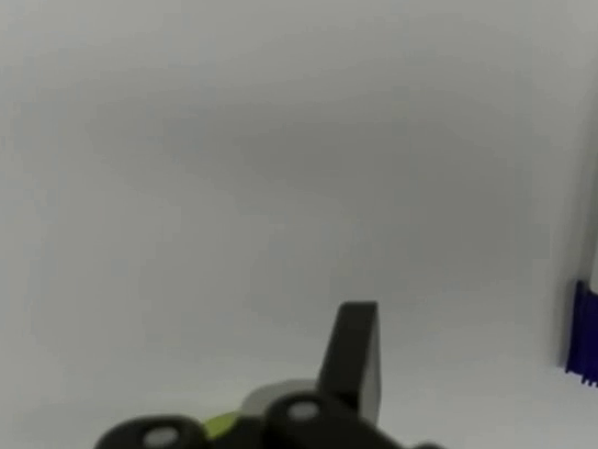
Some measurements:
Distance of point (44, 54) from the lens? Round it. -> 29 cm.
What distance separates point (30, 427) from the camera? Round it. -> 34 cm.
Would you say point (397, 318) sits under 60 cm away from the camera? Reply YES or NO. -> YES.
